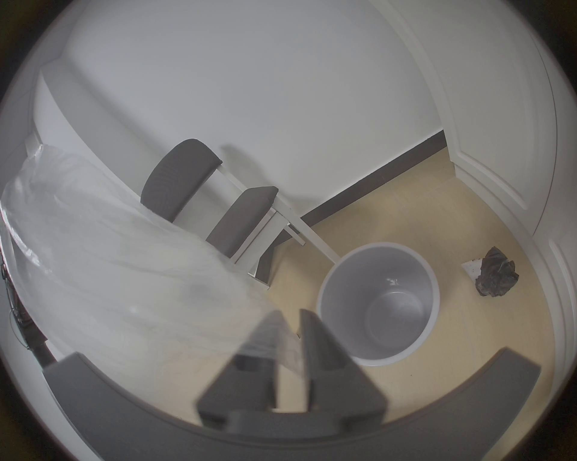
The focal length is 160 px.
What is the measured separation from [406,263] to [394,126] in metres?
0.604

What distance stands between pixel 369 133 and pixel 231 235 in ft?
2.187

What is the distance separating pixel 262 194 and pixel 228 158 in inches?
18.70

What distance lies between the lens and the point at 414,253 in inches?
8.80

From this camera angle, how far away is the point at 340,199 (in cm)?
78.5

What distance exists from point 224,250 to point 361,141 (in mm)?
675

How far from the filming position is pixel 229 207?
2.881ft

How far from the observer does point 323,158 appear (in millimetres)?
651

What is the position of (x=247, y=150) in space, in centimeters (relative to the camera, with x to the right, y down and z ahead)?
(-18.8, -36.9, 64.9)

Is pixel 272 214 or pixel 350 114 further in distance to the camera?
pixel 350 114

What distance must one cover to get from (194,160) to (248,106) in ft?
1.016

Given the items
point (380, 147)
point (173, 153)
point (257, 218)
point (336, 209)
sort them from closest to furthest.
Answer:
1. point (257, 218)
2. point (173, 153)
3. point (380, 147)
4. point (336, 209)

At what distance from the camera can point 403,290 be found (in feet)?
1.201

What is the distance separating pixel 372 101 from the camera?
454 mm

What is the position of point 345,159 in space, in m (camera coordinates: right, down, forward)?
(0.256, -0.325, 0.641)

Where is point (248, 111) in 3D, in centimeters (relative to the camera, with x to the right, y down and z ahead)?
(-16.6, -49.3, 52.9)

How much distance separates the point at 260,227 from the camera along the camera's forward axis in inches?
14.04

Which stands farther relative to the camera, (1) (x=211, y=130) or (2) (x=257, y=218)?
(1) (x=211, y=130)

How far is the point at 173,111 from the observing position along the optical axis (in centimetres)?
50.8

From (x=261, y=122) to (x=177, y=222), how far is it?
1.868 feet

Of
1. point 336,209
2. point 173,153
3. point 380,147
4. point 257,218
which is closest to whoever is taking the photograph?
point 257,218

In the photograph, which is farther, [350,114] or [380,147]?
[380,147]

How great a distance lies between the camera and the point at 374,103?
455mm
